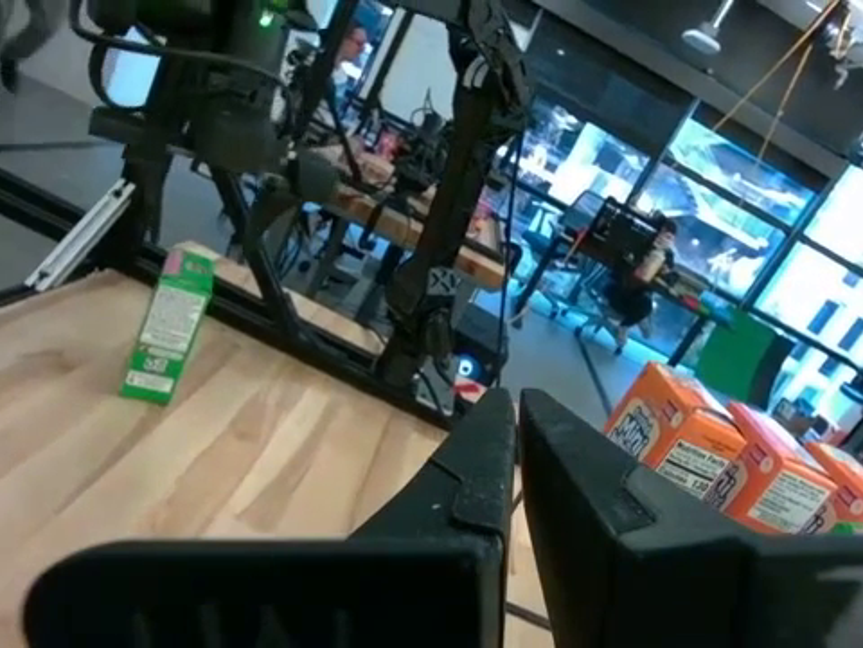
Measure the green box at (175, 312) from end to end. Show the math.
True size: about 13.7 cm
Edge pixels: (144, 400), (196, 254)
Apparent size = sqrt((196 - 144)^2 + (400 - 254)^2) = 155 px
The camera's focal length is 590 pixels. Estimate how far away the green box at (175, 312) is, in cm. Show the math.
Depth = focal length * true size / apparent size = 590 * 13.7 / 155 = 52.1 cm
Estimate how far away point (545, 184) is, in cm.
462.5
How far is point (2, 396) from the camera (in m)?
0.45
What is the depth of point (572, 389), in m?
3.64
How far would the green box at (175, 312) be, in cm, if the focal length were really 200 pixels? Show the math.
Depth = focal length * true size / apparent size = 200 * 13.7 / 155 = 17.7 cm
